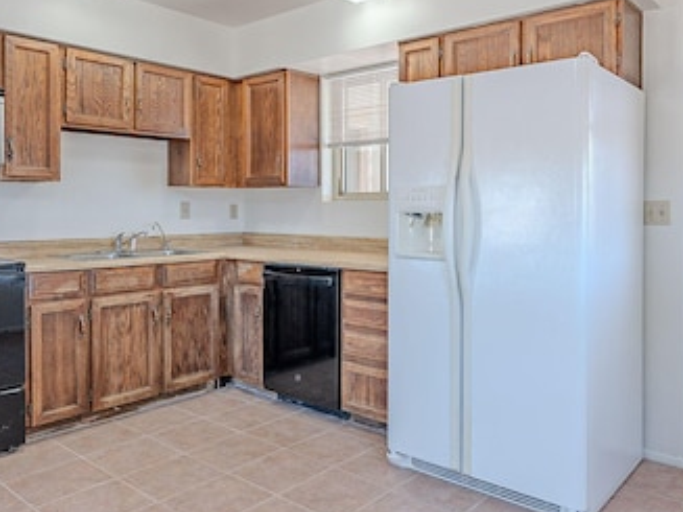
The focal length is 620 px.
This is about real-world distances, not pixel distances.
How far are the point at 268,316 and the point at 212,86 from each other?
5.63 feet

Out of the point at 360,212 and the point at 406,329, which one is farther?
the point at 360,212

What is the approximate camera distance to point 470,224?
2584mm

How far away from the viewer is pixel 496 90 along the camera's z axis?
247cm

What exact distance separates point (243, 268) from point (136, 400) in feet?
3.20

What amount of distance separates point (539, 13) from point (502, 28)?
20cm

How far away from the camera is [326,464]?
9.81 ft

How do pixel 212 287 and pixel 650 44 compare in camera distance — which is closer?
pixel 650 44

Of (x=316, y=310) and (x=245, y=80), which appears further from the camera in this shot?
(x=245, y=80)

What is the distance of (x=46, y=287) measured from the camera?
3329mm

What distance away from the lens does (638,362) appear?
2.83m

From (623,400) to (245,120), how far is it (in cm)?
304

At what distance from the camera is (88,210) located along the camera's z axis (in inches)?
161

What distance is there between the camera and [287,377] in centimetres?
377

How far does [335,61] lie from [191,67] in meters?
1.02

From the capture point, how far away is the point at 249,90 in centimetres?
440

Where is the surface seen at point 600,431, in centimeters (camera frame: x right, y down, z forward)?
(103, 69, 245)

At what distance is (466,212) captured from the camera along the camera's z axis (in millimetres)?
2595

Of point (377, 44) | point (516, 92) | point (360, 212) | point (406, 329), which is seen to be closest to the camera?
point (516, 92)

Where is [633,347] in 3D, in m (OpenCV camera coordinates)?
(1.34, 0.41, 2.78)

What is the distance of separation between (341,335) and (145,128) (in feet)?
6.11

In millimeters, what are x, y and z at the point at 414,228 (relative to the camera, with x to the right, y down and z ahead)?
(344, -130, 2844)

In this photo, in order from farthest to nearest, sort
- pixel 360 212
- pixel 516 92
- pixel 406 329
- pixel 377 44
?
1. pixel 360 212
2. pixel 377 44
3. pixel 406 329
4. pixel 516 92
